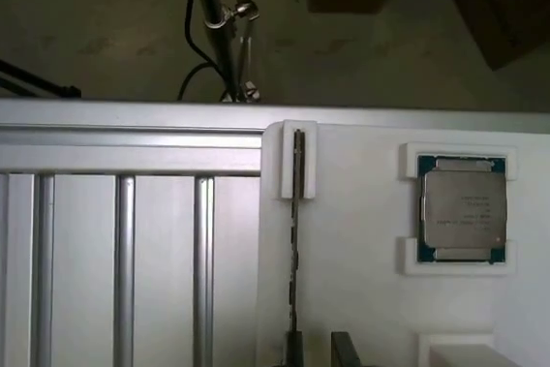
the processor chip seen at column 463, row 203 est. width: 4.4 centimeters.
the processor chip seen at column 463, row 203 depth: 18.4 centimeters.
